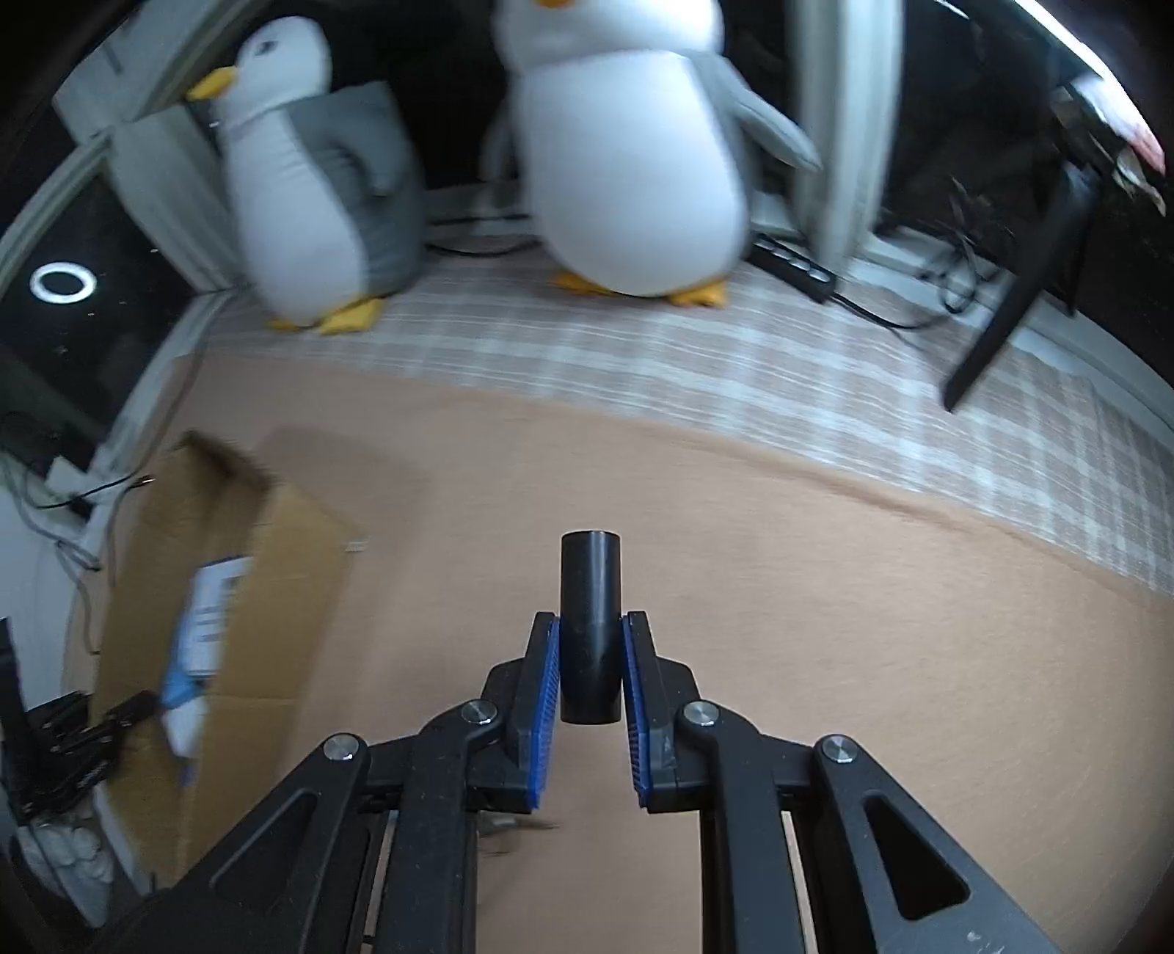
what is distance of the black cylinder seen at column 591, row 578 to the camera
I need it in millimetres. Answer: Close to 116 mm.
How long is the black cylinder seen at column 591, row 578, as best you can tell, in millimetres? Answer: Approximately 52 mm.
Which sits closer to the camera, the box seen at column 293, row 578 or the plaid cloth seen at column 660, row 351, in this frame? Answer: That would be the box.
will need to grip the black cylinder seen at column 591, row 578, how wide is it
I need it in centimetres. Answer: Looks like 1.6 cm.
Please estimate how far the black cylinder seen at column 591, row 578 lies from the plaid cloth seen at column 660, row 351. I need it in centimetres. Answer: The distance is about 15.7 cm.
